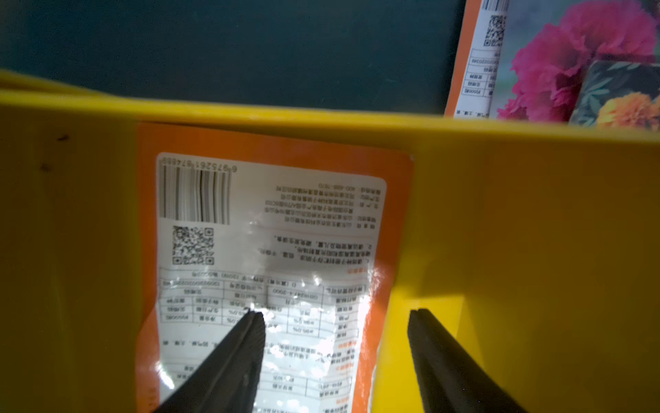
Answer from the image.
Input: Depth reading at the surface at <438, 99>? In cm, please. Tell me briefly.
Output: The surface at <438, 99> is at a depth of 15.6 cm.
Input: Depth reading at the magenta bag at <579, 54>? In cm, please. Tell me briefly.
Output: The magenta bag at <579, 54> is at a depth of 13.8 cm.
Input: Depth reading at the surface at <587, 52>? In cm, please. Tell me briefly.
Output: The surface at <587, 52> is at a depth of 13.7 cm.
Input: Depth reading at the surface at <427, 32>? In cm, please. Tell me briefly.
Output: The surface at <427, 32> is at a depth of 15.0 cm.
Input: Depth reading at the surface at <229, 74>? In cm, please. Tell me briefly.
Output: The surface at <229, 74> is at a depth of 17.0 cm.
